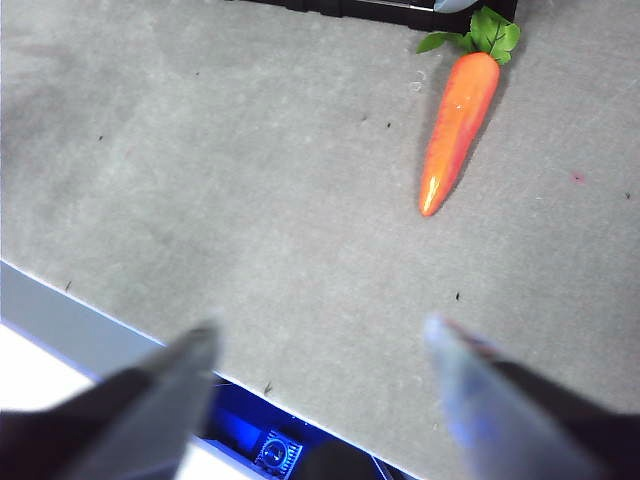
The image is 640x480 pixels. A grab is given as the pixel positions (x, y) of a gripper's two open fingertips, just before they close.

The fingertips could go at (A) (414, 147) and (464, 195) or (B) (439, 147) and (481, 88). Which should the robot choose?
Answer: A

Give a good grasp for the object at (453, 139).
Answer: [[420, 134], [484, 150]]

